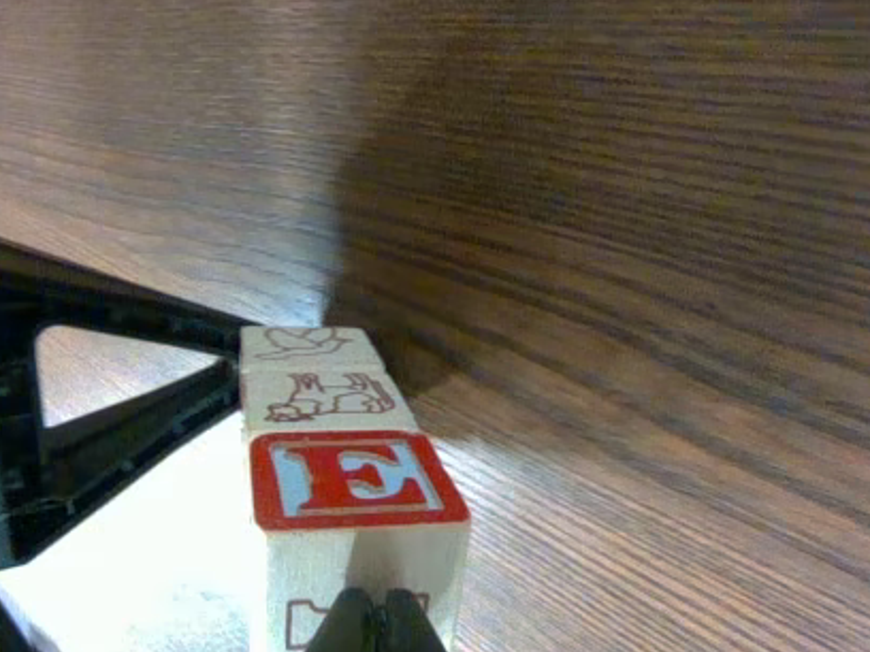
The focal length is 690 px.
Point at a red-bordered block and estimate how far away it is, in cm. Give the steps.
Location: (337, 478)
Endpoints: (253, 482), (449, 477)
Size in pixels = √((449 − 253)² + (482 − 477)²) = 196 px
True size ≈ 3.1 cm
Distance = focal length × true size / size in pixels = 690 × 3.1 / 196 = 10.9 cm
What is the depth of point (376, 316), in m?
0.173
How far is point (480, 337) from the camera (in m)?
0.152
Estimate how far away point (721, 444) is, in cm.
12.0
